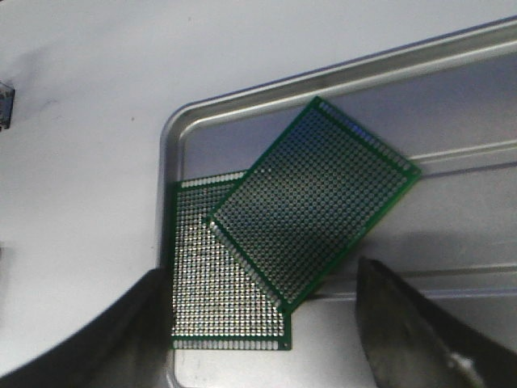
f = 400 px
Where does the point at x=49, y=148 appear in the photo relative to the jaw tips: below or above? above
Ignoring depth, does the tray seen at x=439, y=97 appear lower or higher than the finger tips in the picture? higher
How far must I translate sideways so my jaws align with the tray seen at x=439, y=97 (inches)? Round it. 3 inches right
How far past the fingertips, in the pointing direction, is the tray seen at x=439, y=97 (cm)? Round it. 7 centimeters
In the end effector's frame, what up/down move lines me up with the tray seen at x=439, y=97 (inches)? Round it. 2 inches up
